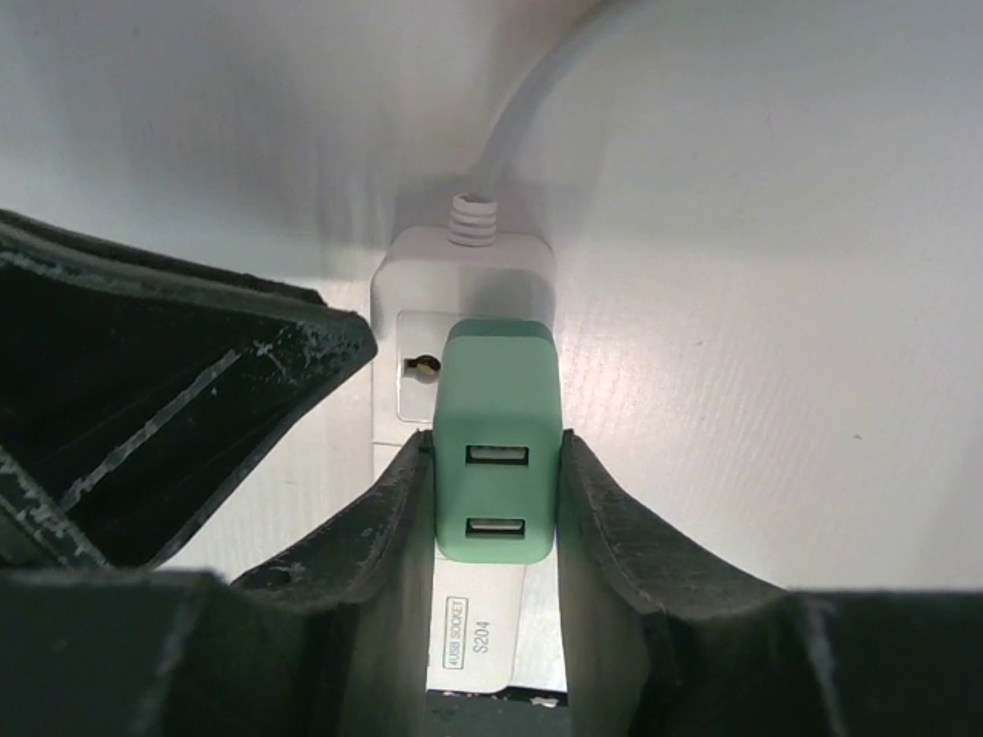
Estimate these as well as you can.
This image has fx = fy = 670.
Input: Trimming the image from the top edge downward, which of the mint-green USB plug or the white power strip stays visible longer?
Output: the mint-green USB plug
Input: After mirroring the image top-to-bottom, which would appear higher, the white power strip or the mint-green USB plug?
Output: the mint-green USB plug
